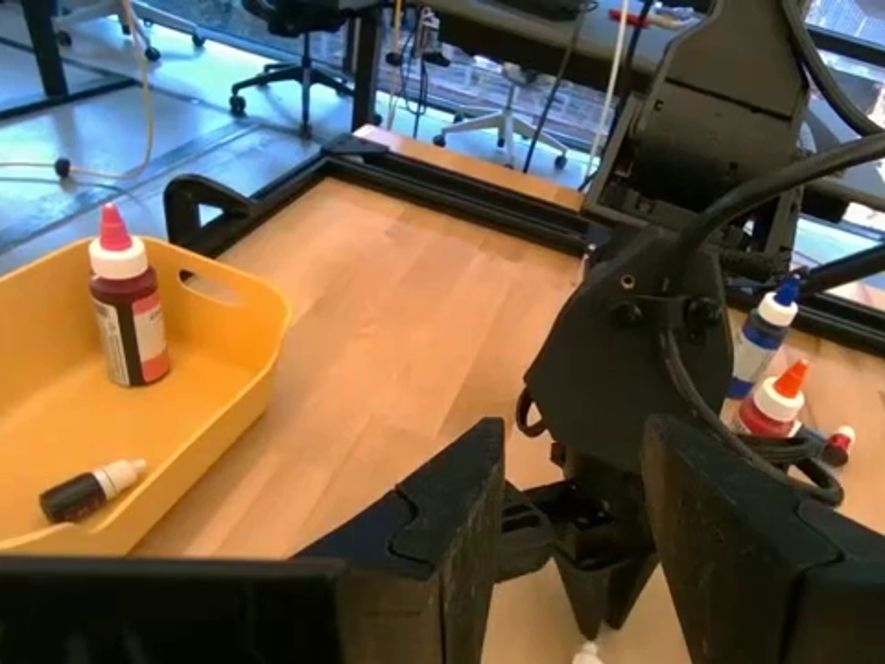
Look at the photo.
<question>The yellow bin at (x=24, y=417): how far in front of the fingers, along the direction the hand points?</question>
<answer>21.1 centimeters.</answer>
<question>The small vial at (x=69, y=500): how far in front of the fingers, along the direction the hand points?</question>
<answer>15.7 centimeters.</answer>
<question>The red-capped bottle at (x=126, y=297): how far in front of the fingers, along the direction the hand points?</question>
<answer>23.8 centimeters.</answer>
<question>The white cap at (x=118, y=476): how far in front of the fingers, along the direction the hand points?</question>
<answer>17.8 centimeters.</answer>
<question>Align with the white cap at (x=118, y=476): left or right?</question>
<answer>Left.</answer>
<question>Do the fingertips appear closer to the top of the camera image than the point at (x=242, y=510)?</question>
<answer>Yes.</answer>
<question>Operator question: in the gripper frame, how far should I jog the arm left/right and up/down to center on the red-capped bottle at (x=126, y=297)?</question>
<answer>Left: 23.5 centimeters and down: 4.2 centimeters.</answer>
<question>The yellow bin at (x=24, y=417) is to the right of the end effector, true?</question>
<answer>No.</answer>
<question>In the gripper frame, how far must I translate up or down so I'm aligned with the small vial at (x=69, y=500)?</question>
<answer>Down: 12.6 centimeters.</answer>
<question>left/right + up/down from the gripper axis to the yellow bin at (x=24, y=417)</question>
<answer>Left: 29.3 centimeters and down: 10.7 centimeters.</answer>
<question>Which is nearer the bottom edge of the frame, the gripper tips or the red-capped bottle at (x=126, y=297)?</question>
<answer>The gripper tips.</answer>
